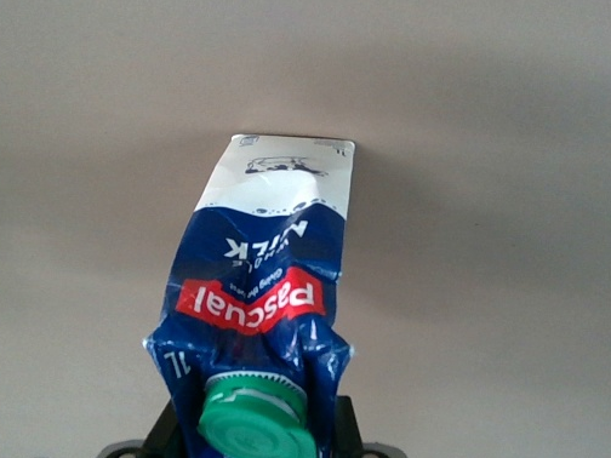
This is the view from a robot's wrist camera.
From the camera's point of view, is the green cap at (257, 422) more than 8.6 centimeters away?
yes

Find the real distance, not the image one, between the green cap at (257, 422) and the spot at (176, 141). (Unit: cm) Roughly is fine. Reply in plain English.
~21 centimeters

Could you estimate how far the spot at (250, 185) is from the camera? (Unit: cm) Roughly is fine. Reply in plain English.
About 21 centimeters.

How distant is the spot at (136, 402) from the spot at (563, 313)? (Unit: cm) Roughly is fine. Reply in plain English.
36 centimeters or so.

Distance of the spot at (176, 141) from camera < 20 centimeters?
no

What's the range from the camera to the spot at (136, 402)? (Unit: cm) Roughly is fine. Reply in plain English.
The spot at (136, 402) sits about 41 centimeters away.

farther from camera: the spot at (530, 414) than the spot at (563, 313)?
yes

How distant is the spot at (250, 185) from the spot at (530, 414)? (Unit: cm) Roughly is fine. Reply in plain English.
Close to 34 centimeters.

